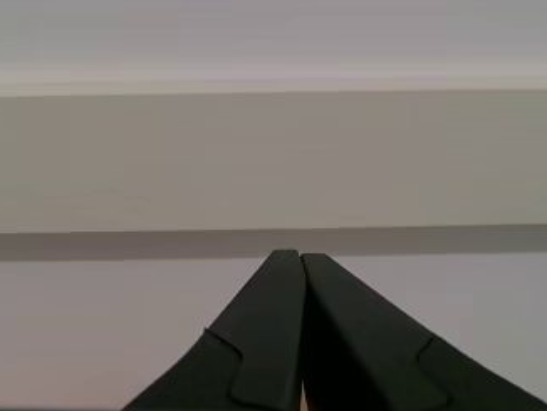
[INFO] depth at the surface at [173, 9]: 14.9 inches.
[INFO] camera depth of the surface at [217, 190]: 16.1 inches.
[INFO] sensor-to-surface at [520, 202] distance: 16.6 inches.
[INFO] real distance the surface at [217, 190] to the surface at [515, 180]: 7.4 inches.
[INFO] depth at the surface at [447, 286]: 18.3 inches.
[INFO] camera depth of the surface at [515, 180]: 16.4 inches.
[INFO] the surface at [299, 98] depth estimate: 15.2 inches.
